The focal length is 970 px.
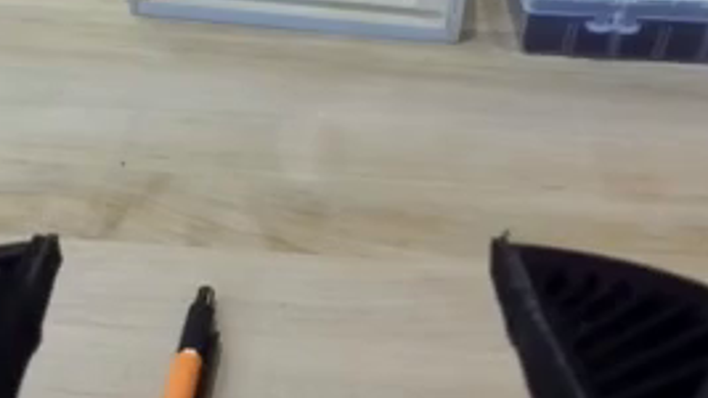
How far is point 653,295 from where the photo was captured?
15.8 cm

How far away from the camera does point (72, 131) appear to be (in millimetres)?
450

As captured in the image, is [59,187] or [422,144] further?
[422,144]

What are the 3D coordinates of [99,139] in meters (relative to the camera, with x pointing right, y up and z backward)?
(-0.120, 0.028, -0.447)

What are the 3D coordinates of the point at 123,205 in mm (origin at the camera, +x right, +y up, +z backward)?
(-100, -3, -414)

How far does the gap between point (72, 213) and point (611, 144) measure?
253 millimetres

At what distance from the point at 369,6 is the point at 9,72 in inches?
7.67

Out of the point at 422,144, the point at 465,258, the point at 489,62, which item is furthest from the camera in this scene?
the point at 489,62

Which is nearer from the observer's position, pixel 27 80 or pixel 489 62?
pixel 27 80

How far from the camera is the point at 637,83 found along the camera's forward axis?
0.514 meters

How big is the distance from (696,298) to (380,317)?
0.231 m

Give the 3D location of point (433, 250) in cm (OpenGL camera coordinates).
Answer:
(3.2, -2.1, -41.0)

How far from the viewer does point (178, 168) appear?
43.5cm

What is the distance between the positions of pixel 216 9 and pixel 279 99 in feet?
0.254

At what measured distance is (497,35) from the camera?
54.0cm

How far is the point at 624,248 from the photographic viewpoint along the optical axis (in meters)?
0.420

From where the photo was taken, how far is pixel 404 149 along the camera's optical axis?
1.501 ft

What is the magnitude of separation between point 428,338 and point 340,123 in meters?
0.135

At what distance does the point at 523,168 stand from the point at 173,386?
200mm

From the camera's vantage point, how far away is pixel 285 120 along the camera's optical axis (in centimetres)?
46.8

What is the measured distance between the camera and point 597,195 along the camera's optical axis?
0.446 m

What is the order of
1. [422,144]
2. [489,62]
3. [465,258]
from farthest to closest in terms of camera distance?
1. [489,62]
2. [422,144]
3. [465,258]
